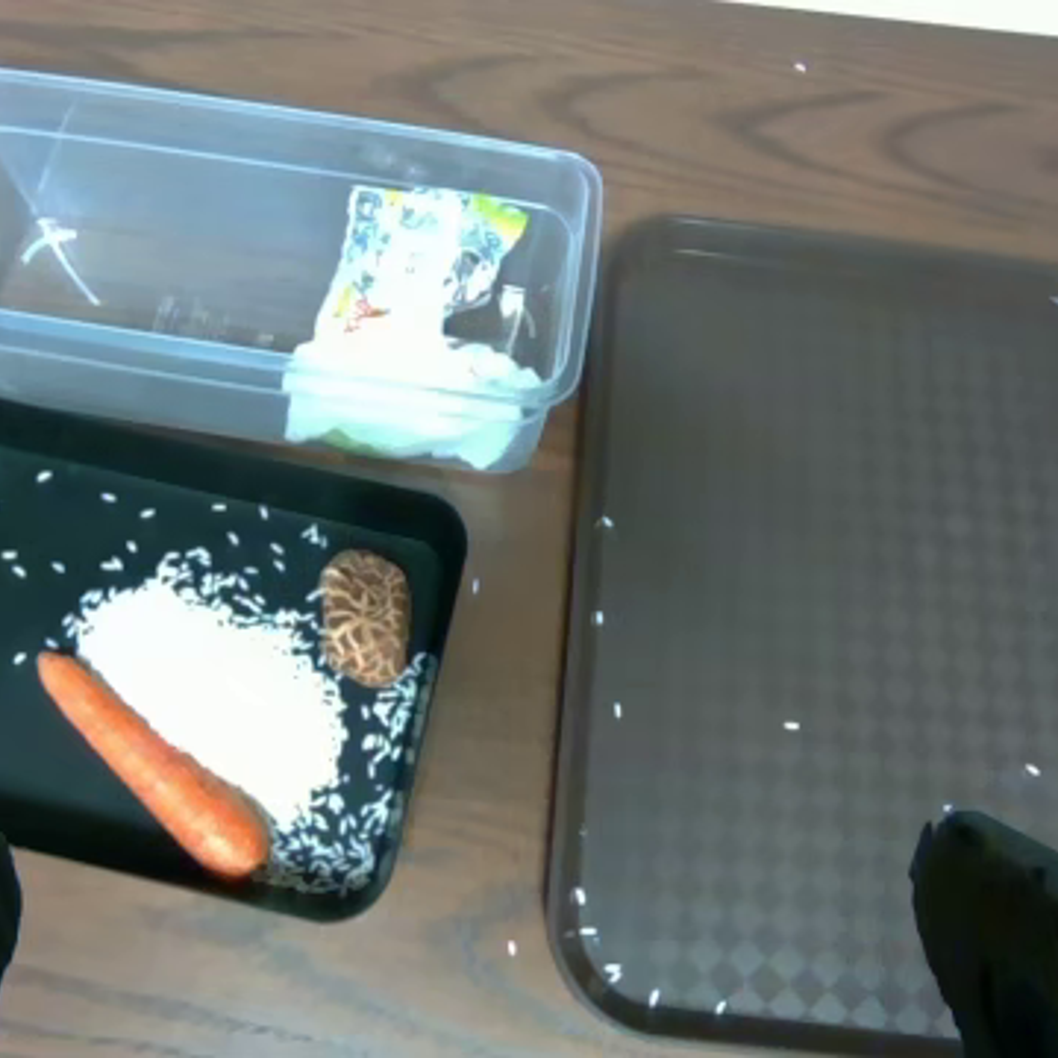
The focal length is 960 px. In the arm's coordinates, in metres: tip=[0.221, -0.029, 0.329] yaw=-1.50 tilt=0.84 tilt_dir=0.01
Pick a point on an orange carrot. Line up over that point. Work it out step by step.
Orange carrot: at (198, 803)
Where the gripper would land: (415, 902)
Gap right in the picture ≈ -0.091 m
Gap up in the picture ≈ 0.037 m
Picture right, in the arm's axes = (cos(yaw), sin(yaw)) = (cos(-1.50), sin(-1.50)) = (0.071, -0.997)
Picture up, in the arm's axes = (-sin(yaw), cos(yaw)) = (0.997, 0.071)
Move = gap right * picture right + gap up * picture up = -0.091 * (0.071, -0.997) + 0.037 * (0.997, 0.071) = (0.030, 0.093) m
New position = tip + move = (0.221, -0.029) + (0.030, 0.093) = (0.251, 0.064) m
Length of the move = sqrt(0.030^2 + 0.093^2) = 0.098 m
Lined up before the move (within 0.02 m)? 0.098 >= 0.02, so no
